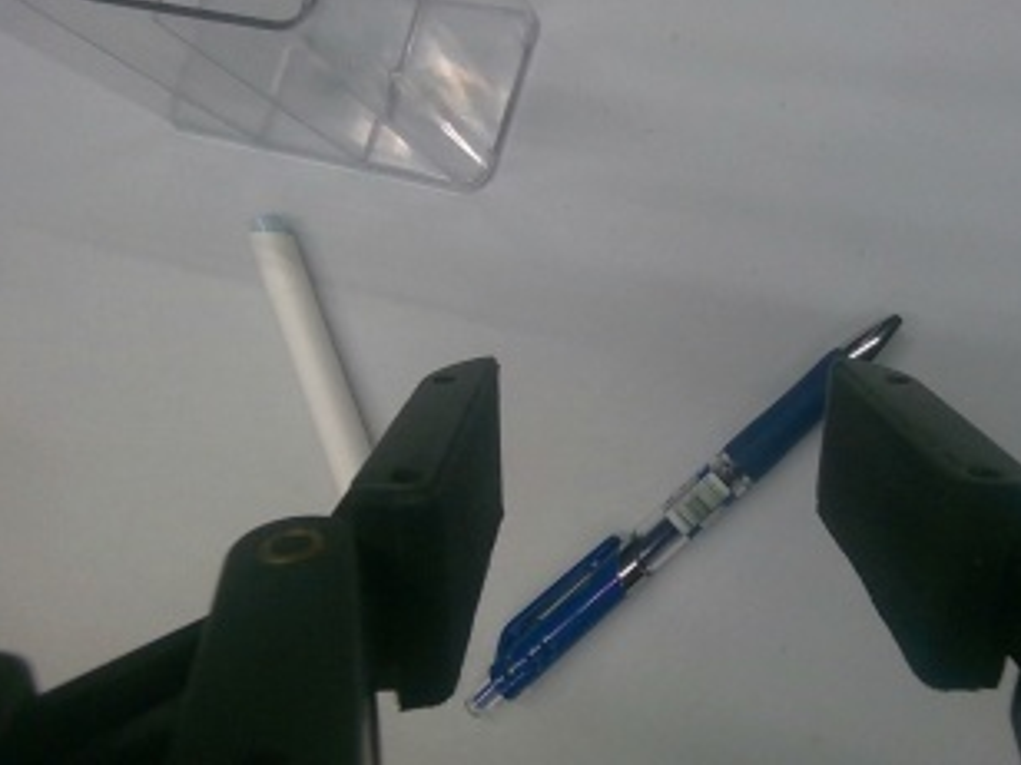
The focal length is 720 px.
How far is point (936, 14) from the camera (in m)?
0.19
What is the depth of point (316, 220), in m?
0.23
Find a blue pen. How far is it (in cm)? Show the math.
Location: (548, 624)
Endpoints: (472, 695), (896, 320)
Size in the image = √((896 − 472)² + (695 − 320)²) = 566 px
Physical size ≈ 14.7 cm
Distance = focal length × physical size ÷ size in the image = 720 × 14.7 ÷ 566 = 18.7 cm
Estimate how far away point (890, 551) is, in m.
0.08
